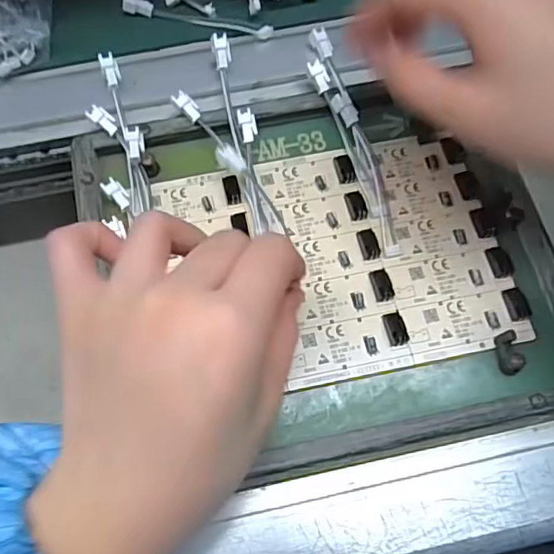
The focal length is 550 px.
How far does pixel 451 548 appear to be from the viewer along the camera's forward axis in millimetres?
241

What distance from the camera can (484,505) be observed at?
248 mm

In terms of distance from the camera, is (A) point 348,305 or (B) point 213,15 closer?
(A) point 348,305

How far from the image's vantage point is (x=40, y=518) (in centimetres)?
17.5

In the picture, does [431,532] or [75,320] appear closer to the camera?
[75,320]

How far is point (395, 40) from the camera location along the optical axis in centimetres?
24.2

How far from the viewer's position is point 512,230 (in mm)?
310

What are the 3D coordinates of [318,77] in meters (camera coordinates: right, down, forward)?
(0.024, -0.116, 0.323)

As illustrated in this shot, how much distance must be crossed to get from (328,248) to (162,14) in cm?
19.4

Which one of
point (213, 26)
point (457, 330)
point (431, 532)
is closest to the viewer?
point (431, 532)

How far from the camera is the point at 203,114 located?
1.034ft

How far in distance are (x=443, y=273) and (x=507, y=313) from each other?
0.038 m

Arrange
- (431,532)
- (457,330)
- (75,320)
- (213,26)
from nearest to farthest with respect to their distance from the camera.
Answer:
(75,320) → (431,532) → (457,330) → (213,26)

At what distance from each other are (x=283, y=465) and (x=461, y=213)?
171 mm

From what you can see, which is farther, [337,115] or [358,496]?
[337,115]

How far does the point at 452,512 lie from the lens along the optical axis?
24.7cm

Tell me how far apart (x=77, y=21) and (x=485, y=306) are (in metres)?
0.300

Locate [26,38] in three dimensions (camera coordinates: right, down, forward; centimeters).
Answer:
(-15.5, -14.7, 33.0)

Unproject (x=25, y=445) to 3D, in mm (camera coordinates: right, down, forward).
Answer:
(-101, 68, 210)

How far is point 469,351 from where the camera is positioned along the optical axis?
0.286m

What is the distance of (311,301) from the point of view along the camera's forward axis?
0.289 m

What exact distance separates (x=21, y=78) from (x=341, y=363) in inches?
10.32

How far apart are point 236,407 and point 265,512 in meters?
0.087
